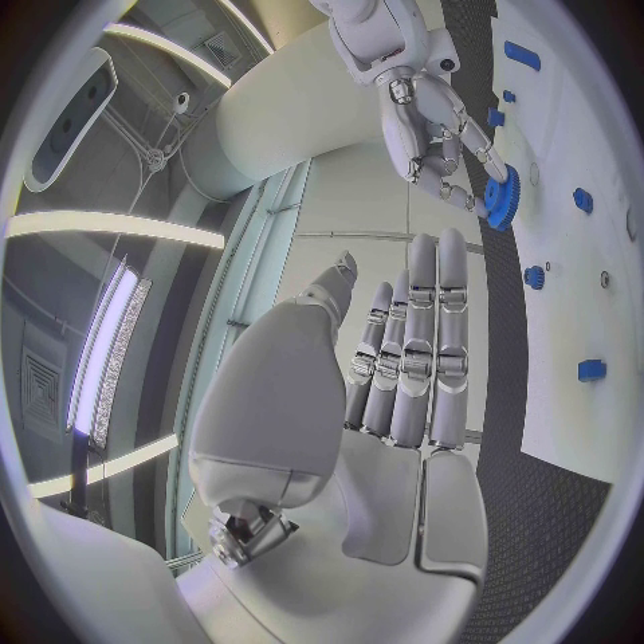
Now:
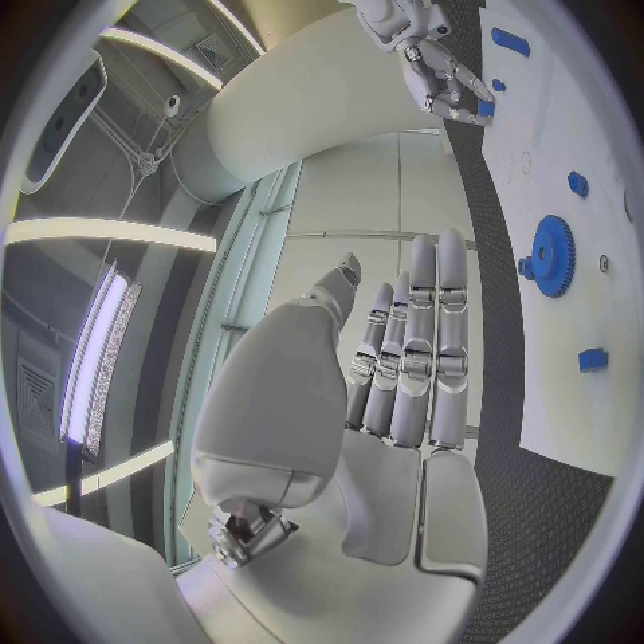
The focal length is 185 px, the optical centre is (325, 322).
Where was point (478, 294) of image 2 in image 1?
[483, 299]
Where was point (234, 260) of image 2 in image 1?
[241, 258]
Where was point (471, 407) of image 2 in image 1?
[471, 408]
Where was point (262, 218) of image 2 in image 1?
[269, 216]
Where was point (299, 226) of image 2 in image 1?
[307, 224]
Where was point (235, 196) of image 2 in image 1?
[243, 194]
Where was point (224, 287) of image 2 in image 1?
[231, 284]
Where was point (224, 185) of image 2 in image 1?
[233, 183]
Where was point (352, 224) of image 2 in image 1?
[359, 225]
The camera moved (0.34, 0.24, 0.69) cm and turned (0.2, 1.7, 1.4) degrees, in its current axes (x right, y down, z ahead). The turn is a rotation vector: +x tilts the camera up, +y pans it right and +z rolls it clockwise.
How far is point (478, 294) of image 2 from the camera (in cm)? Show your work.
Match in image 1: (483, 299)
Lens distortion: too large to triangulate
Estimated depth ≈ 76.8 cm
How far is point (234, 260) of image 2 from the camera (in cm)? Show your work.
Match in image 1: (241, 258)
Lens distortion: too large to triangulate
Estimated depth ≈ 159.0 cm
